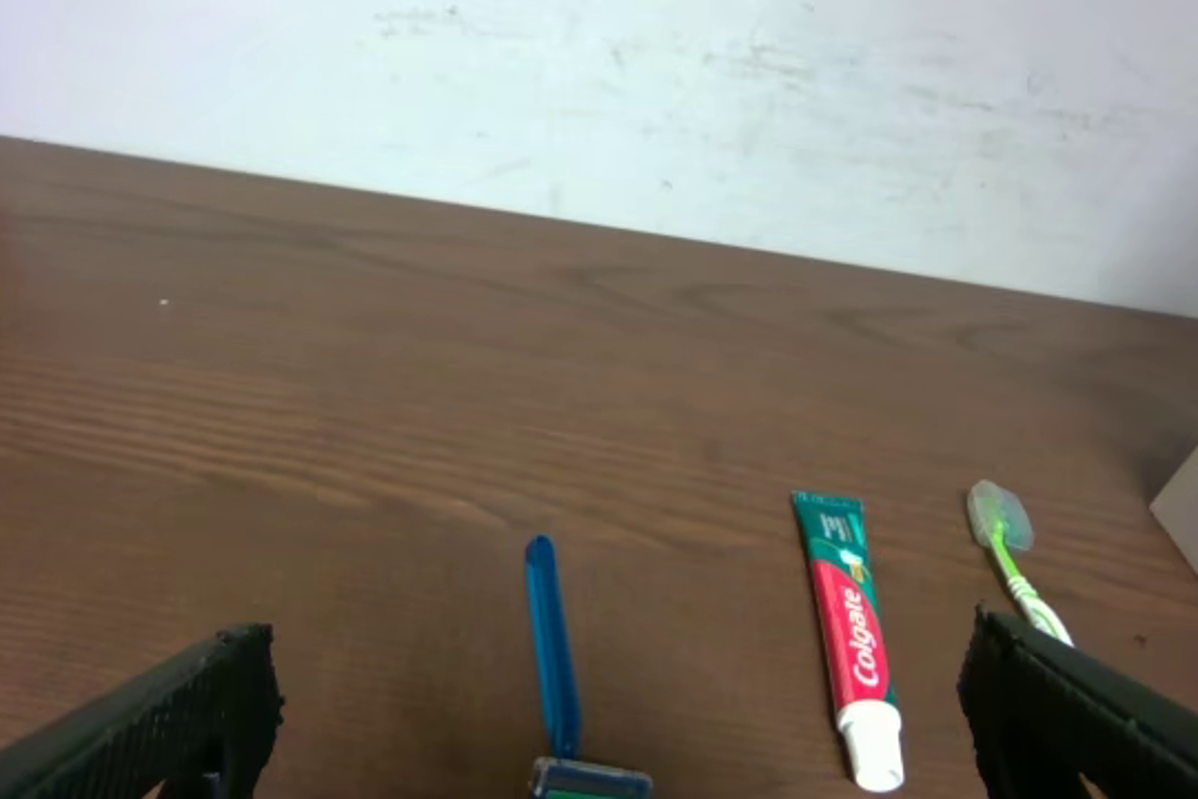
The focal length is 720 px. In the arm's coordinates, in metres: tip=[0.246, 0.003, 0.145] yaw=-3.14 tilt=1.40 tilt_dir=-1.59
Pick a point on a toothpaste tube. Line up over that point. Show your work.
Toothpaste tube: pixel (830, 513)
Spot straight below the gripper: below the image
Offset right in the image ≈ 0.129 m
Offset up in the image ≈ 0.188 m
Image right, in the arm's axes = (cos(yaw), sin(yaw)) = (cos(-3.14), sin(-3.14)) = (-1.000, -0.002)
Image up, in the arm's axes = (-sin(yaw), cos(yaw)) = (0.002, -1.000)
Move = offset right * image right + offset up * image up = 0.129 * (-1.000, -0.002) + 0.188 * (0.002, -1.000) = (-0.129, -0.188) m
New position = tip + move = (0.246, 0.003) + (-0.129, -0.188) = (0.117, -0.185) m
Distance to move = sqrt((-0.129)^2 + (-0.188)^2) = 0.228 m
Already lined up (within 0.02 m)? 0.228 >= 0.02, so no
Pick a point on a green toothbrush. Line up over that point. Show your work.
Green toothbrush: pixel (1003, 531)
Spot straight below the gripper: below the image
Offset right in the image ≈ 0.216 m
Offset up in the image ≈ 0.189 m
Image right, in the arm's axes = (cos(yaw), sin(yaw)) = (cos(-3.14), sin(-3.14)) = (-1.000, -0.002)
Image up, in the arm's axes = (-sin(yaw), cos(yaw)) = (0.002, -1.000)
Move = offset right * image right + offset up * image up = 0.216 * (-1.000, -0.002) + 0.189 * (0.002, -1.000) = (-0.216, -0.189) m
New position = tip + move = (0.246, 0.003) + (-0.216, -0.189) = (0.030, -0.186) m
Distance to move = sqrt((-0.216)^2 + (-0.189)^2) = 0.287 m
Already lined up (within 0.02 m)? 0.287 >= 0.02, so no
